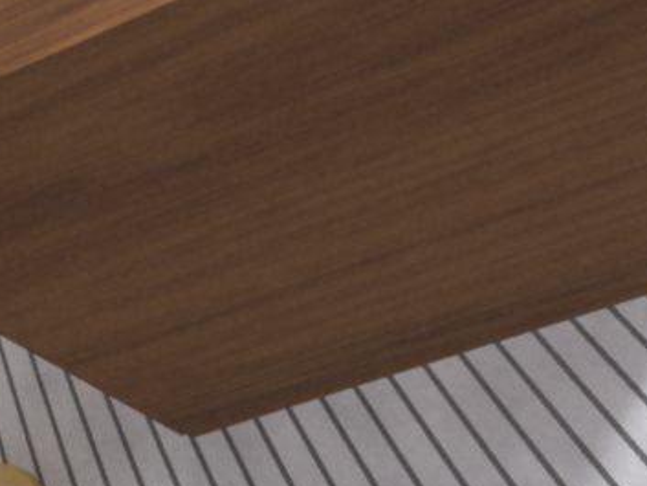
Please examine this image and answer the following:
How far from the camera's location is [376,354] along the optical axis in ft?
1.468

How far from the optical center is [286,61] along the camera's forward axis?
0.793 ft

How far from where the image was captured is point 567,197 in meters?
0.344

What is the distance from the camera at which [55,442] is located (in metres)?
0.533

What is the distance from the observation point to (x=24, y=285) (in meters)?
0.318

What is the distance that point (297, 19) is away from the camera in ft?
0.749

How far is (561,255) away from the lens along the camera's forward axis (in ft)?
1.279
